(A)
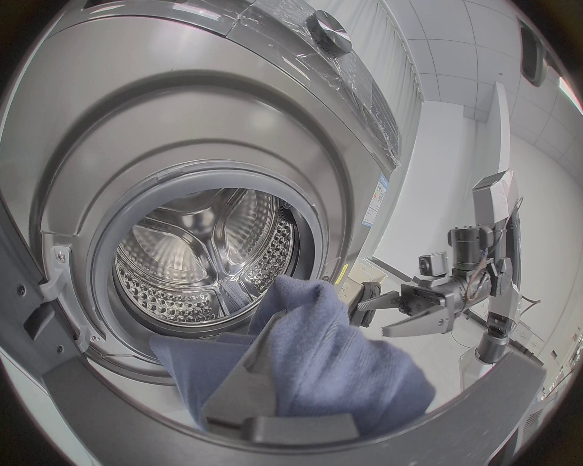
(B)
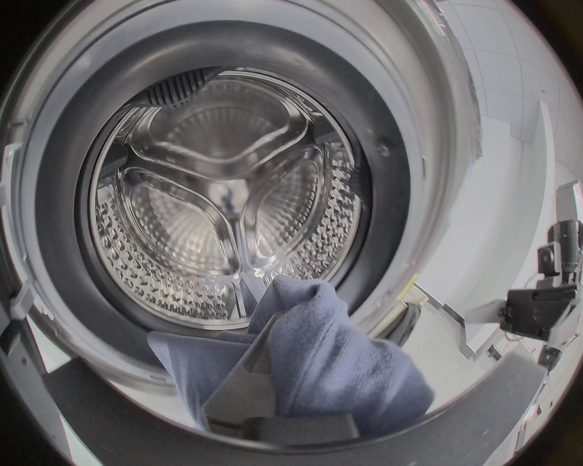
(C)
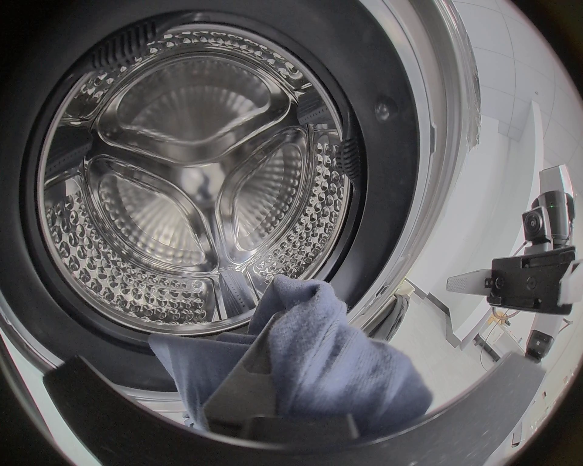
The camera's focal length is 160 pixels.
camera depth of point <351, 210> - 17.0 cm
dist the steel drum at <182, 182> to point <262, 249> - 25.8 cm
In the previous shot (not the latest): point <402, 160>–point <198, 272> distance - 44.4 cm
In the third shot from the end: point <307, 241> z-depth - 25.8 cm
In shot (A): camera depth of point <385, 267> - 202.5 cm
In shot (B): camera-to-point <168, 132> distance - 22.6 cm
